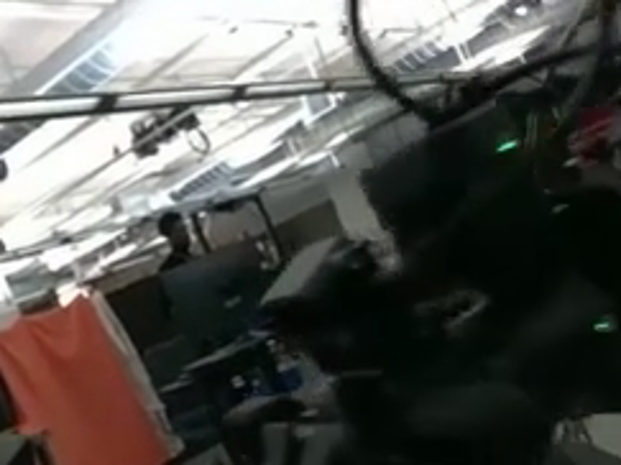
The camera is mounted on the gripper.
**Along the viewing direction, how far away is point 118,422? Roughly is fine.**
About 5.3 m.

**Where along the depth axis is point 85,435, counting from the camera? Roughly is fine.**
Estimated at 5.2 m.

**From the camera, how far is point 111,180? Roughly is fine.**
Approximately 5.0 m.

